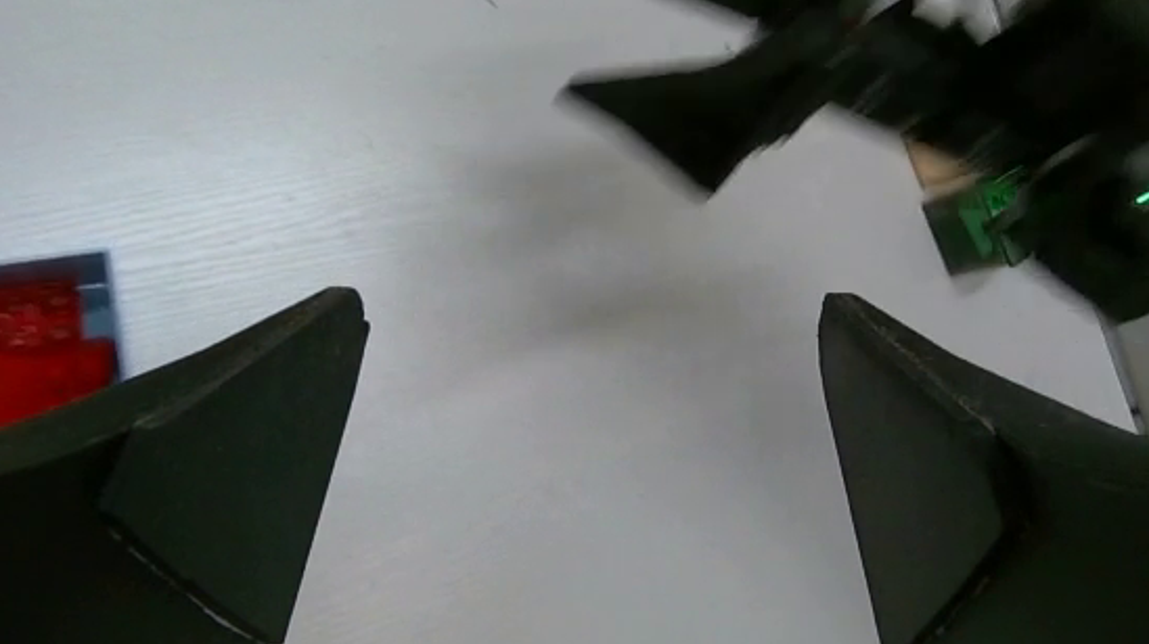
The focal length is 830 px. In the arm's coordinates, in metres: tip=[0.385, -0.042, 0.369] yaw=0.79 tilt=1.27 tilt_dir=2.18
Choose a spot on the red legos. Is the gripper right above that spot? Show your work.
Red legos: pixel (24, 346)
Where the gripper would land: (274, 435)
Gap right in the picture ≈ -0.118 m
Gap up in the picture ≈ 0.032 m
Picture right, in the arm's axes = (cos(yaw), sin(yaw)) = (cos(0.79), sin(0.79)) = (0.704, 0.710)
Picture up, in the arm's axes = (-sin(yaw), cos(yaw)) = (-0.710, 0.704)
Move = gap right × picture right + gap up × picture up = -0.118 × (0.704, 0.710) + 0.032 × (-0.710, 0.704) = (-0.106, -0.061) m
New position = tip + move = (0.385, -0.042) + (-0.106, -0.061) = (0.279, -0.103) m
Distance to move = √((-0.106)² + (-0.061)²) = 0.122 m
Lined up (within 0.02 m)? 0.122 ≥ 0.02, so no
